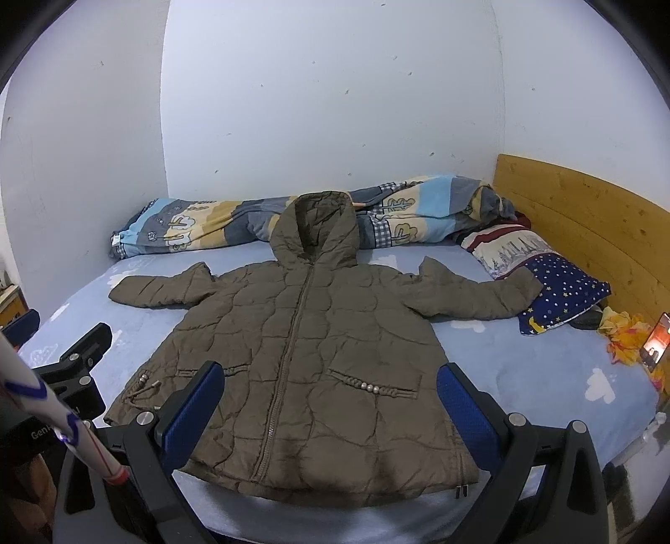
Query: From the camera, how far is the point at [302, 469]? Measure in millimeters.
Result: 247mm
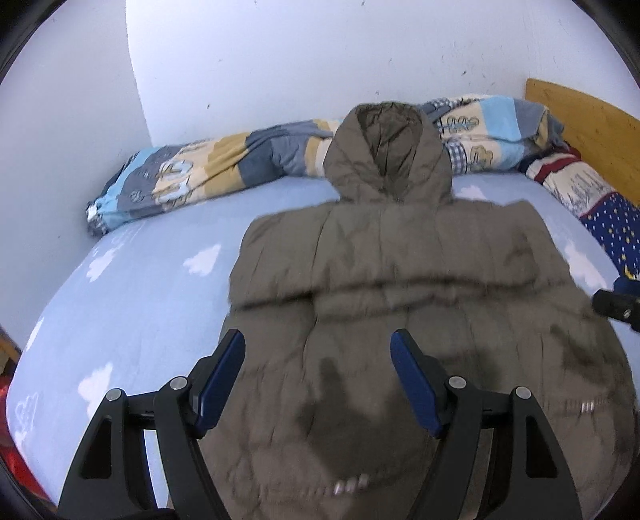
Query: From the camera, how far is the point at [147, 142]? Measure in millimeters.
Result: 868mm
